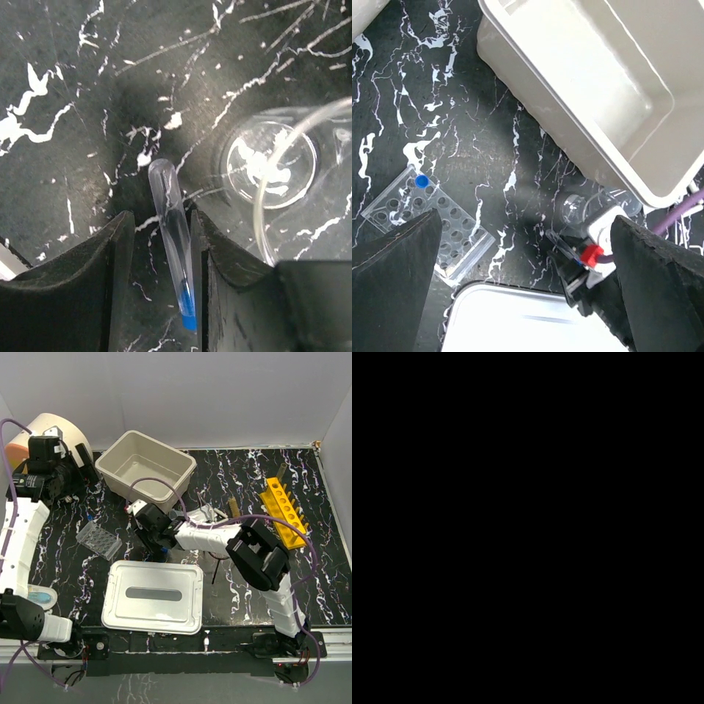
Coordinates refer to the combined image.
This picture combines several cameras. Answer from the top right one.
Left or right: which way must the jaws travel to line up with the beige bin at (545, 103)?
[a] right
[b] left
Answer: a
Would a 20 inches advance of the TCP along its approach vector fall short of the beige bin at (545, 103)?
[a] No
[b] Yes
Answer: a
